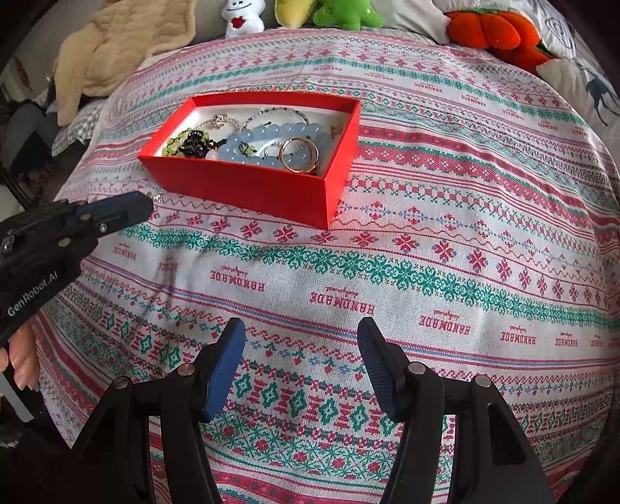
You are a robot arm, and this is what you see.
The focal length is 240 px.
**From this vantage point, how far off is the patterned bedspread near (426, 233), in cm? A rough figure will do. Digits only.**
16

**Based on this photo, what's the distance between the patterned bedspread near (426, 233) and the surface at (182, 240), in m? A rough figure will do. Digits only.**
0.19

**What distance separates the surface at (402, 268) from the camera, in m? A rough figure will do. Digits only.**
0.14

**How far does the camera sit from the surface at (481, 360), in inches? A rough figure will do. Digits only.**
5

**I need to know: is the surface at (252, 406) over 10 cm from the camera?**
Yes.

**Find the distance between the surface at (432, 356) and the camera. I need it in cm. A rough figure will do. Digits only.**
13

